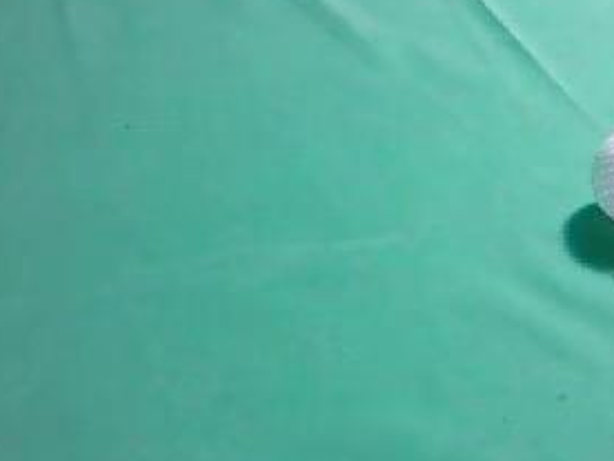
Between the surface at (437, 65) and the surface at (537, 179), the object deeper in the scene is the surface at (437, 65).
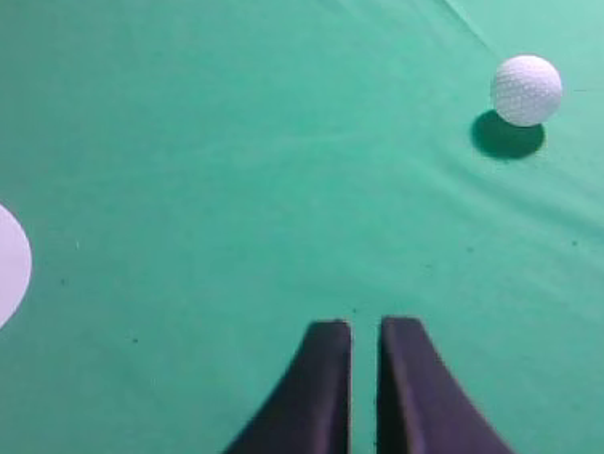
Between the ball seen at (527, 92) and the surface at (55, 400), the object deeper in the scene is the ball seen at (527, 92).
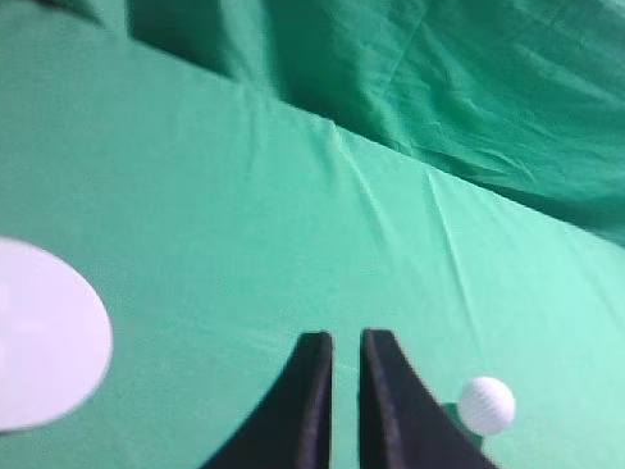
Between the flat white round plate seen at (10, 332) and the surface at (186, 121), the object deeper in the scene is the surface at (186, 121).
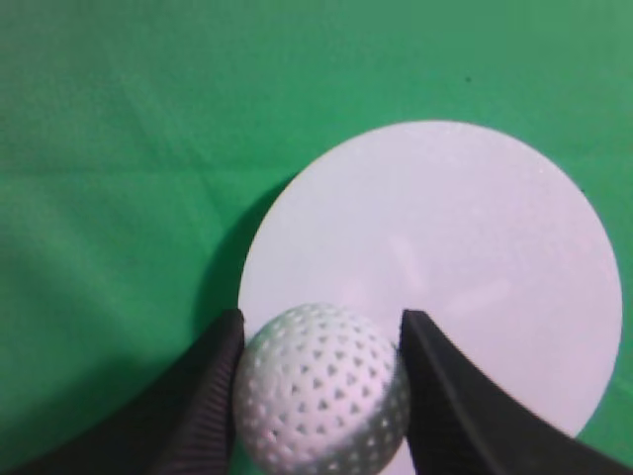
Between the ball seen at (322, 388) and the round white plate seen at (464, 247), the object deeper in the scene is the round white plate.
